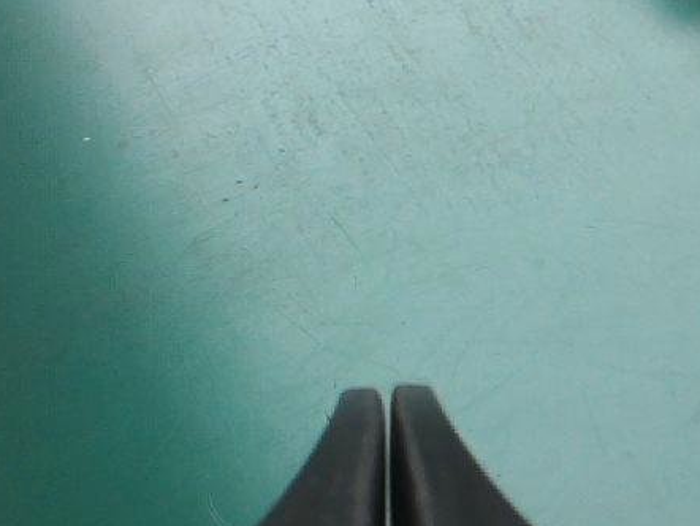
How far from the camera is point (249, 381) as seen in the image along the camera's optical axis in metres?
0.339

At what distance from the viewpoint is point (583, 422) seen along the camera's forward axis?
0.306 m

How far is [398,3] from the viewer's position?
494mm

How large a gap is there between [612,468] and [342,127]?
22.8cm

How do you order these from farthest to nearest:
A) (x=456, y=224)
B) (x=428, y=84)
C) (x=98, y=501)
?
1. (x=428, y=84)
2. (x=456, y=224)
3. (x=98, y=501)

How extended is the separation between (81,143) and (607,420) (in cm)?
31.8

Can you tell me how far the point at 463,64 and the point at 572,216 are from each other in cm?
12.9

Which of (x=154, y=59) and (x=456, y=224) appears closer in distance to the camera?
(x=456, y=224)

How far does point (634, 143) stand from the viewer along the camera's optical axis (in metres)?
0.393

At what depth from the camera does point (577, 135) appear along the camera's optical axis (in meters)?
0.401

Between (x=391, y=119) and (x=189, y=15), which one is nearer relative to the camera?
(x=391, y=119)

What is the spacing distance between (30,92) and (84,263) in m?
0.152

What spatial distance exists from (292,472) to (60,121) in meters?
0.269

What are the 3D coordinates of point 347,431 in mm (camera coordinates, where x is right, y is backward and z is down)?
(0, -100, 21)

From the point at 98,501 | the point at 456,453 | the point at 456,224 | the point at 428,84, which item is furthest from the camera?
the point at 428,84

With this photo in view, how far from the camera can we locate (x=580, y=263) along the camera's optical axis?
0.352 metres

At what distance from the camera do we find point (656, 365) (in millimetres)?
317

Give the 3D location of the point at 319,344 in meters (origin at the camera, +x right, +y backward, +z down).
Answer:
(-0.013, -0.345, 0.036)

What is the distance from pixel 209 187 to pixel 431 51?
0.156 m

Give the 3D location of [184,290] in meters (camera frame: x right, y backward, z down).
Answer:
(-0.078, -0.374, 0.013)

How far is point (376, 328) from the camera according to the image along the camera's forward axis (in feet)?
1.135

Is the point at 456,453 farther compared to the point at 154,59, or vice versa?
the point at 154,59

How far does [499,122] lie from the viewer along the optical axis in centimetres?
41.5
